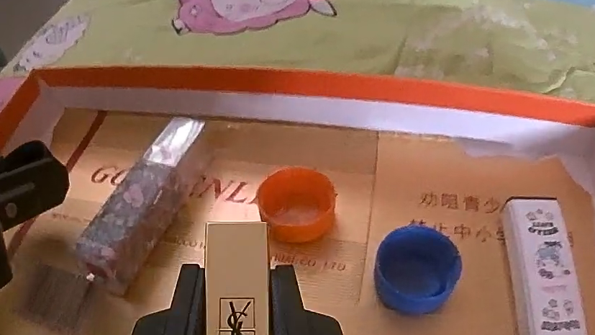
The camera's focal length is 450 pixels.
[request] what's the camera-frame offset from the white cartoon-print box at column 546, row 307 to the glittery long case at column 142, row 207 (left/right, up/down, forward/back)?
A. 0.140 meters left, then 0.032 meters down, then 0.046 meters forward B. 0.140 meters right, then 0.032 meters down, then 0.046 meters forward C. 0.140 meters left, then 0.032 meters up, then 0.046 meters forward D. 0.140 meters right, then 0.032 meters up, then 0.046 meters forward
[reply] C.
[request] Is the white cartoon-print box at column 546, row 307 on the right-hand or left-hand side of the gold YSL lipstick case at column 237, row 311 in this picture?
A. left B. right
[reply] B.
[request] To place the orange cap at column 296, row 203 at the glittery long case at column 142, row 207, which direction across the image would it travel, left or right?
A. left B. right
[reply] A.
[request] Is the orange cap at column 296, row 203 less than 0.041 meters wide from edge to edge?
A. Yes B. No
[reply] A.
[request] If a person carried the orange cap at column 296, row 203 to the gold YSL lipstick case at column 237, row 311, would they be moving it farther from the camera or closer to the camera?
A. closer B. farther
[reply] A.
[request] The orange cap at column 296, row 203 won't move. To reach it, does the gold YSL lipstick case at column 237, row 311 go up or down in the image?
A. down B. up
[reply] B.
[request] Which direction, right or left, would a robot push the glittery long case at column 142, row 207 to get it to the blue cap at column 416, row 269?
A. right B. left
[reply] A.
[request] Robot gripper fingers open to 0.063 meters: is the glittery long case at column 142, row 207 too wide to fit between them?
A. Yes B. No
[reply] B.
